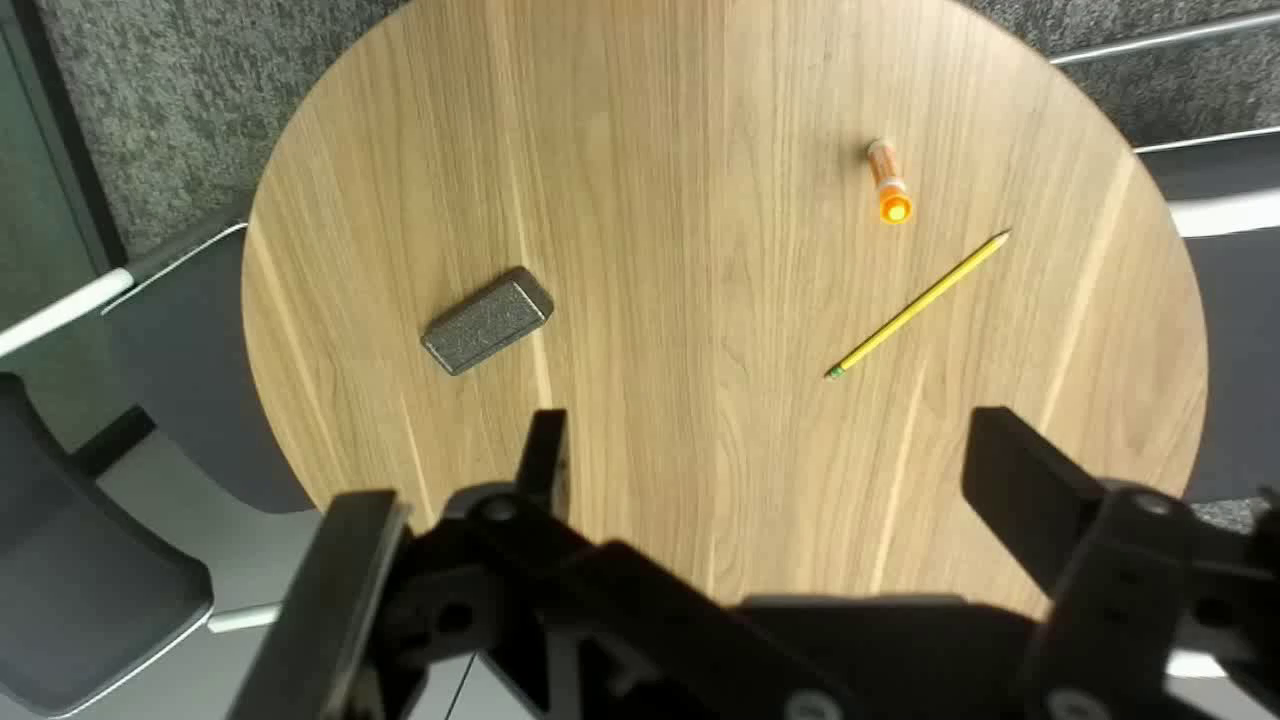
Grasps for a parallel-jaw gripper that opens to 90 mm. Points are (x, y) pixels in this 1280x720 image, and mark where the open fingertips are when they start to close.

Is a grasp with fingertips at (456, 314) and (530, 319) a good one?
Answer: No

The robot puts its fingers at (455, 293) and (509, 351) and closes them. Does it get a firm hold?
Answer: Yes

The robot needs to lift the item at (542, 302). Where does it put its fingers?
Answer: [[464, 289], [513, 347]]

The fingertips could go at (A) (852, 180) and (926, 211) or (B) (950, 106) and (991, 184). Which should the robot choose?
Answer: A

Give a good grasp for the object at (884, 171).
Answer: [[861, 198], [918, 172]]

